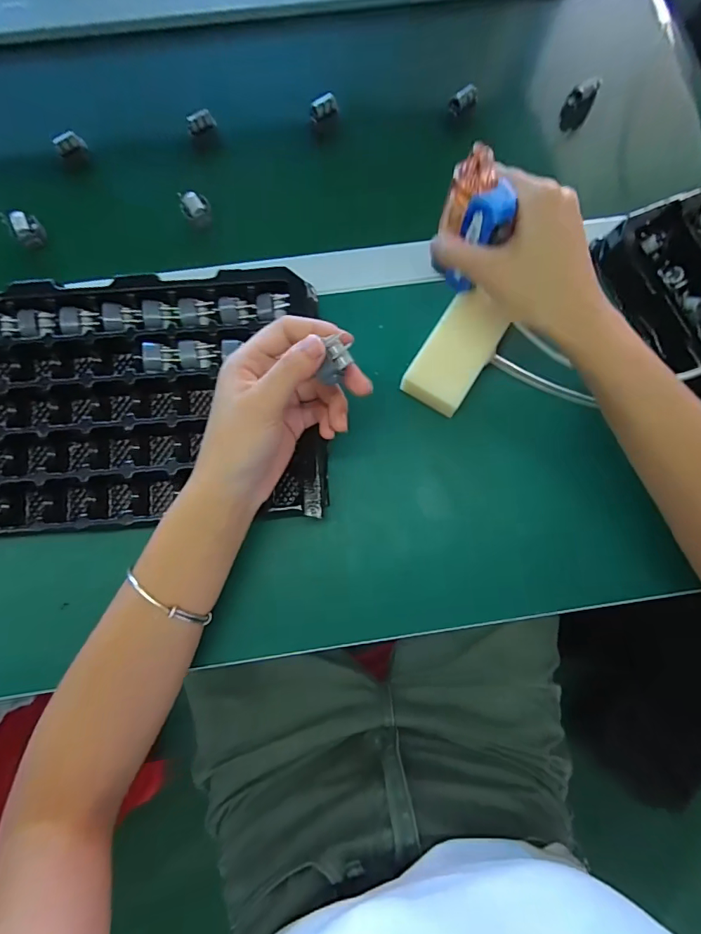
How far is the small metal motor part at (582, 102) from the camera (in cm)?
45.6
